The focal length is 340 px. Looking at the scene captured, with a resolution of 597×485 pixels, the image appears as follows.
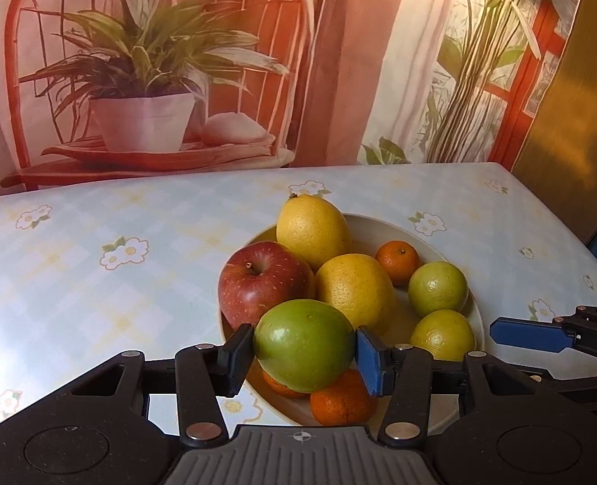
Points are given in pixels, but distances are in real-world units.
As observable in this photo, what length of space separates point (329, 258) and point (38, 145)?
0.435 m

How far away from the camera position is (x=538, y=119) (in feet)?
1.790

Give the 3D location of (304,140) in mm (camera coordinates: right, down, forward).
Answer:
(9, -151, 486)

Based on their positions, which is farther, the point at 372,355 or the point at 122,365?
the point at 372,355

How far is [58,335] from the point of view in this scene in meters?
0.198

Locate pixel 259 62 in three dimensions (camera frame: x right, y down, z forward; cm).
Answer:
(-4.9, -22.3, 37.7)

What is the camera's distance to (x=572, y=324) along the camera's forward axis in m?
0.154

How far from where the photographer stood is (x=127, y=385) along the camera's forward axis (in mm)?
75

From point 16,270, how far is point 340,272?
282 millimetres

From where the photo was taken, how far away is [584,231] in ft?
1.994

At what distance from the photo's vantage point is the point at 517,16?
38.0 cm

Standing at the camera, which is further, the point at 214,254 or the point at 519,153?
the point at 519,153

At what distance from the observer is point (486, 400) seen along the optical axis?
0.062 m

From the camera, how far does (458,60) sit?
1.440 feet

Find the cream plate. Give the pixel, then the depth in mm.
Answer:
(375, 229), 293 mm

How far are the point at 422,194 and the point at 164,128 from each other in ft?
1.113

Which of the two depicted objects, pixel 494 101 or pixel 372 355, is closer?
pixel 372 355

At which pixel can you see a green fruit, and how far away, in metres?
(304, 338), 0.131 metres

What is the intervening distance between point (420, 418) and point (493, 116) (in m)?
0.632
